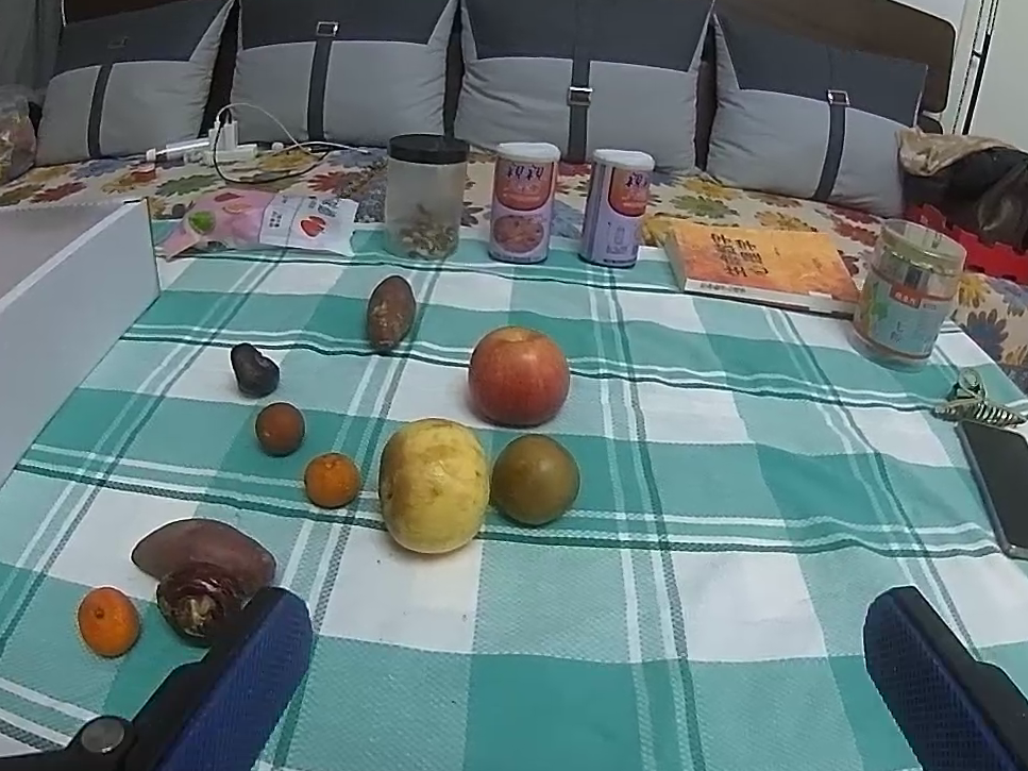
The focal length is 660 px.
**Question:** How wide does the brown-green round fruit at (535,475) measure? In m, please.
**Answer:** 0.049 metres

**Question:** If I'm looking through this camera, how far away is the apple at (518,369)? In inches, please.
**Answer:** 16.3 inches

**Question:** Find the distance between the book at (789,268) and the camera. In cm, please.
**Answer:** 69.6 centimetres

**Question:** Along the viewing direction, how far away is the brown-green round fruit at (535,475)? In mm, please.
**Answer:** 347 millimetres

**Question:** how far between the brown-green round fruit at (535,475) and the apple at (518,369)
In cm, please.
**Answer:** 9.2 centimetres

